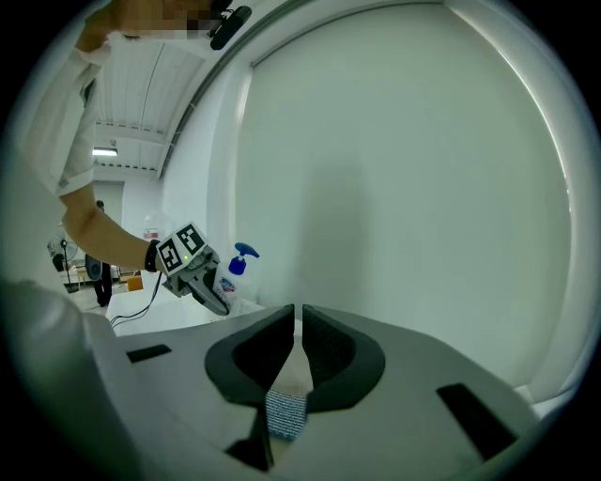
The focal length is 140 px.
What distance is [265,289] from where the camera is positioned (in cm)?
61.1

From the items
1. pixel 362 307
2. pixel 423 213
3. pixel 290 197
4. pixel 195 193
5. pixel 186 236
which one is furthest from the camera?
pixel 195 193

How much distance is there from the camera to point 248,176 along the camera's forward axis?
66.3cm

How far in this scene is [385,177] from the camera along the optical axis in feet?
1.124

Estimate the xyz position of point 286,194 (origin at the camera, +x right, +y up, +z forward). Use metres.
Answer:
(-0.052, 0.162, 0.530)

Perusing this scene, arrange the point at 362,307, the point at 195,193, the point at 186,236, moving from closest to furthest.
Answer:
the point at 186,236, the point at 362,307, the point at 195,193

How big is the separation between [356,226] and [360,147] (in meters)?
0.245

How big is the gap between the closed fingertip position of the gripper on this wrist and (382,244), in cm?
33.9

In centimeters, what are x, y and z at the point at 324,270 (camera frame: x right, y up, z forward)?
(7.8, -10.7, 45.3)

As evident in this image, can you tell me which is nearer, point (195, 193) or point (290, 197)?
point (290, 197)

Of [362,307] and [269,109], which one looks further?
[269,109]

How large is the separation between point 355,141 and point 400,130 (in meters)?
0.142

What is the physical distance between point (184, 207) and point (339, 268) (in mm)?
1138

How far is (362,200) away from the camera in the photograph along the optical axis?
0.381 meters

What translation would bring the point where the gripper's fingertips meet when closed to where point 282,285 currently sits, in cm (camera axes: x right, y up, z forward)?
(-6.7, -14.1, 44.9)

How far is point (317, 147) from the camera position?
0.452 m

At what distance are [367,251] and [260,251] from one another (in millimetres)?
440

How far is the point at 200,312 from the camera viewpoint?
0.478m

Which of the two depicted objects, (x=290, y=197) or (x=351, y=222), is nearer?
(x=351, y=222)

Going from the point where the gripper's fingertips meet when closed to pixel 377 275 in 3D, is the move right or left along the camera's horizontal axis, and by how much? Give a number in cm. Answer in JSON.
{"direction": "right", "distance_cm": 22.3}

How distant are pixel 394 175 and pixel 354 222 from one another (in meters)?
0.175

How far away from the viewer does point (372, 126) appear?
0.347 m

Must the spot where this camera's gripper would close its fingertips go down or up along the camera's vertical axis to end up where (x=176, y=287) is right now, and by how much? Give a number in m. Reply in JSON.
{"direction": "down", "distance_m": 0.051}

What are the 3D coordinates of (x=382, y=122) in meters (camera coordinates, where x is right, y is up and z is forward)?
(0.252, 0.351, 0.328)

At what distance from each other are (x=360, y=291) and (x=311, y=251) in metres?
0.202

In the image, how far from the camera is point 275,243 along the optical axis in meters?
0.568

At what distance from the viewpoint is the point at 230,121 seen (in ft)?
2.223
